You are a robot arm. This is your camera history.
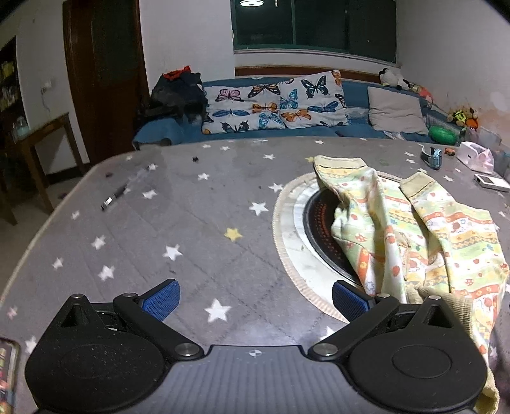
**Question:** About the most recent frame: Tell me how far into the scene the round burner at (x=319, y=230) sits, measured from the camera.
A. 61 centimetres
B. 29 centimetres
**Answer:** B. 29 centimetres

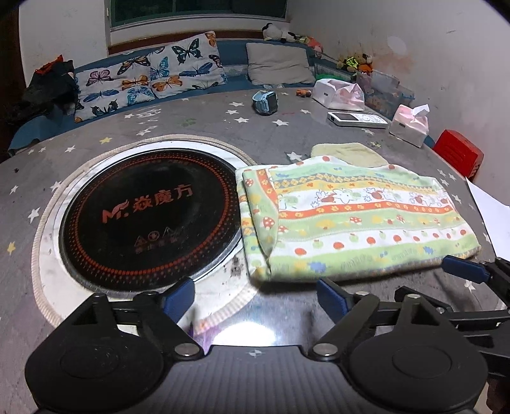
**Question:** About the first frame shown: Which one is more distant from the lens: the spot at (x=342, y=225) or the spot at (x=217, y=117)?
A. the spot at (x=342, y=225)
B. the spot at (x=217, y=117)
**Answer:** B. the spot at (x=217, y=117)

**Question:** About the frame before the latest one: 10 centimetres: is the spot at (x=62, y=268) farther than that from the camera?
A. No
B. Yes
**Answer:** B. Yes

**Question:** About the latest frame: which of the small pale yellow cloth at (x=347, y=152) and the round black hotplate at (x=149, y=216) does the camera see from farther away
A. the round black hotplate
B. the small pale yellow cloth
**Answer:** B. the small pale yellow cloth

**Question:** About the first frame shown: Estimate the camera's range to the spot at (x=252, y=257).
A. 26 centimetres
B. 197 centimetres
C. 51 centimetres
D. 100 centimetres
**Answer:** A. 26 centimetres

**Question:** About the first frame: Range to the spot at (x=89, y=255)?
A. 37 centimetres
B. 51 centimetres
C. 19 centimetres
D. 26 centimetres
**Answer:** D. 26 centimetres

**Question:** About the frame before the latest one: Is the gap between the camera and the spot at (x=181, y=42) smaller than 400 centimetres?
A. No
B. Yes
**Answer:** B. Yes

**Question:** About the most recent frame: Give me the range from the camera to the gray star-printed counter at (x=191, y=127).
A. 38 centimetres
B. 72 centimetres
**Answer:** A. 38 centimetres

